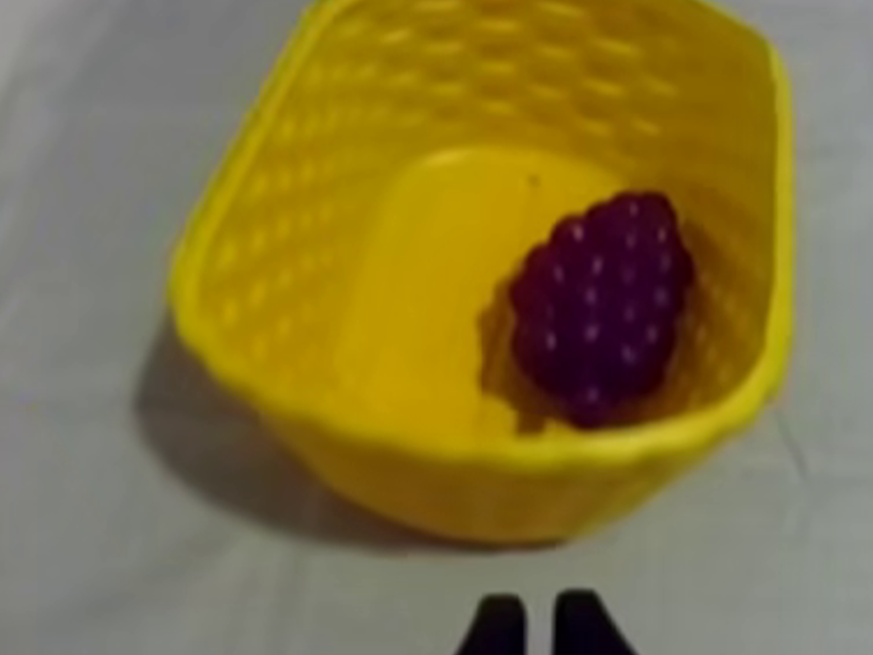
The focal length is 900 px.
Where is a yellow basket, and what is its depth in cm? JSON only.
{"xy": [436, 464], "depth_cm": 23.8}
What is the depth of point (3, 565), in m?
0.325
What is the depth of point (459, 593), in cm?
32.5
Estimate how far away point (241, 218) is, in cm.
28.9
